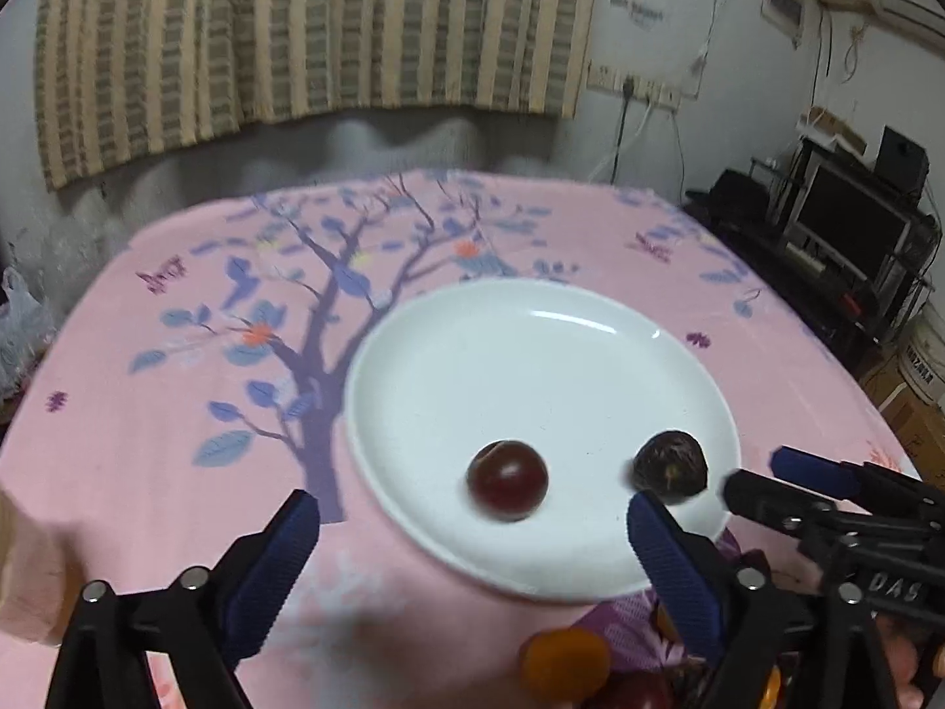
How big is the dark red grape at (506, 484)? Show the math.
Physical span ≈ 3.7 cm
Edges: (500, 515), (515, 440)
Span in pixels = √((515 - 500)² + (515 - 440)²) = 76 px
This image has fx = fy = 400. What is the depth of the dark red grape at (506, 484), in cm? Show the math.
Depth = focal length × physical span / span in pixels = 400 × 3.7 / 76 = 19.5 cm
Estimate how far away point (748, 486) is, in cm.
13.1
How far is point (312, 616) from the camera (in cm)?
16.4
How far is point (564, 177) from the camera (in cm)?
104.5
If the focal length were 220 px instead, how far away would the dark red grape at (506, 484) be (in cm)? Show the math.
Depth = focal length × physical span / span in pixels = 220 × 3.7 / 76 = 10.7 cm
